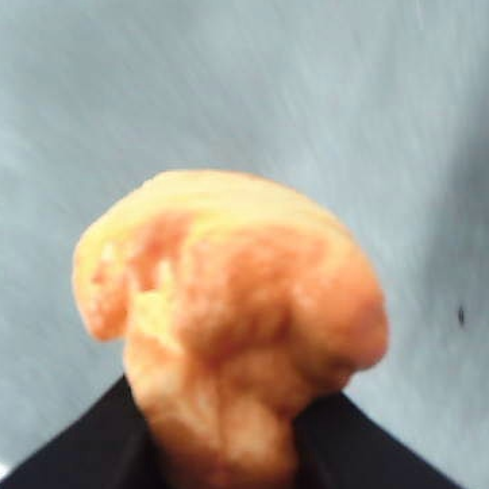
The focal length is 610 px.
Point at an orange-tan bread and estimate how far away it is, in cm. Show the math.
Pixel: (241, 293)
Opposite edges: (133, 392), (371, 266)
Apparent size = √((371 − 133)² + (392 − 266)²) = 269 px
Real size ≈ 3.8 cm
Depth = focal length × real size ÷ apparent size = 610 × 3.8 ÷ 269 = 8.6 cm
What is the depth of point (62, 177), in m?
0.315
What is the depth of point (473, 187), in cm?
23.4
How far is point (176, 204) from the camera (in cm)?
9.3
